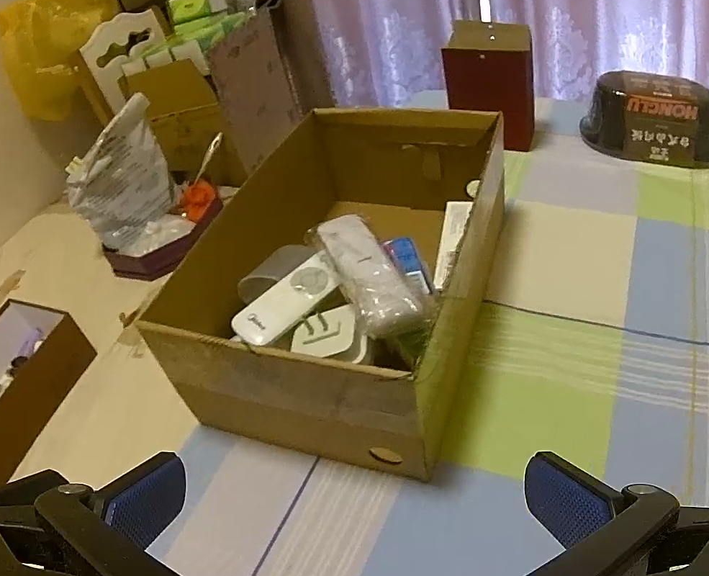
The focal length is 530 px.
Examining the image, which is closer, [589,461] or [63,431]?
[589,461]

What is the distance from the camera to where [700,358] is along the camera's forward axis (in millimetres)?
404

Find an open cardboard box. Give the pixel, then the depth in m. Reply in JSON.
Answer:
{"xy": [309, 397], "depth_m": 0.346}

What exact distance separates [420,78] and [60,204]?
1.248 m

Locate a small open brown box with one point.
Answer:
[6,383]

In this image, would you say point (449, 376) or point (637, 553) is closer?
point (637, 553)

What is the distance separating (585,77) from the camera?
1504 millimetres

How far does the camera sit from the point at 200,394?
405 mm

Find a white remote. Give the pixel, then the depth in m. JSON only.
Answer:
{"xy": [283, 298], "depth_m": 0.447}

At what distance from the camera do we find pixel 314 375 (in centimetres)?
32.4

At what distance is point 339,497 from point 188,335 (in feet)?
0.539

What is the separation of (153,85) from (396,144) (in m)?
0.854

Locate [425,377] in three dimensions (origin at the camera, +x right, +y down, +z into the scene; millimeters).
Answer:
(43, 53, 318)

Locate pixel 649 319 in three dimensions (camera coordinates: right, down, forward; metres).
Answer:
(0.275, 0.025, 0.448)

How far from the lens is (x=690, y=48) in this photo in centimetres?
125.2

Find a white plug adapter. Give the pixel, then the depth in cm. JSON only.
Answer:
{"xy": [323, 333], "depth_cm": 41.2}

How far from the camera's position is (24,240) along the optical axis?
1.408 meters

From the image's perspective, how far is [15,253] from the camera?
136.0 cm

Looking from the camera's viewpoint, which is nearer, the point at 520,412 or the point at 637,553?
the point at 637,553

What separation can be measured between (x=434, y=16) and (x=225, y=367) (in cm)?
156.1

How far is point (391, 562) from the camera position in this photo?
338 mm
